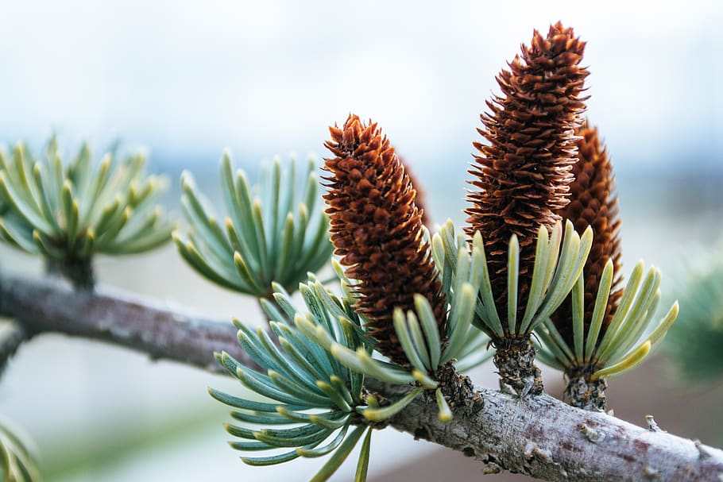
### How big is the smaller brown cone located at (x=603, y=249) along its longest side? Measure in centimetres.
I make the smaller brown cone located at (x=603, y=249) about 4.1 centimetres.

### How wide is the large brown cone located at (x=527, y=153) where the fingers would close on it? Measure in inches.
Close to 0.5 inches.

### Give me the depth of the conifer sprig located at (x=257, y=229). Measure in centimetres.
14.9 centimetres.

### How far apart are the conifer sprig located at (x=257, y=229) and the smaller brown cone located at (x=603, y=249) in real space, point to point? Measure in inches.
Just about 2.3 inches.

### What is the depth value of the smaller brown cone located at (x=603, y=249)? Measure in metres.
About 0.128 metres from the camera.

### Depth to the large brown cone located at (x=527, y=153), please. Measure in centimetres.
11.5 centimetres, roughly.

